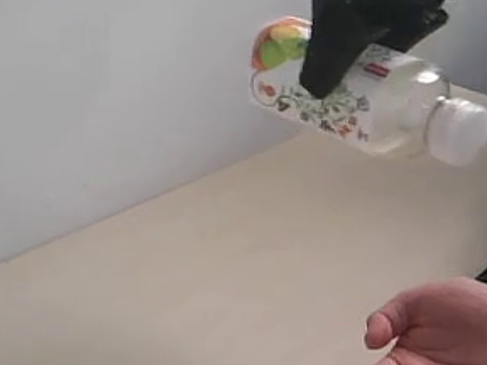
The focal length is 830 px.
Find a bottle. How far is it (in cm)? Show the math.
Position in the image: (393, 108)
Edges: (354, 145), (386, 47)
Size in the image = sqrt((386 - 354)**2 + (145 - 47)**2) = 103 px
Real size ~ 5.3 cm
Distance from the camera = focal length * real size / size in the image = 830 * 5.3 / 103 = 42.7 cm
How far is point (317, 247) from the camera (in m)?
0.762
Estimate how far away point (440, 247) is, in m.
0.756
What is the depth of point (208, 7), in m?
0.800
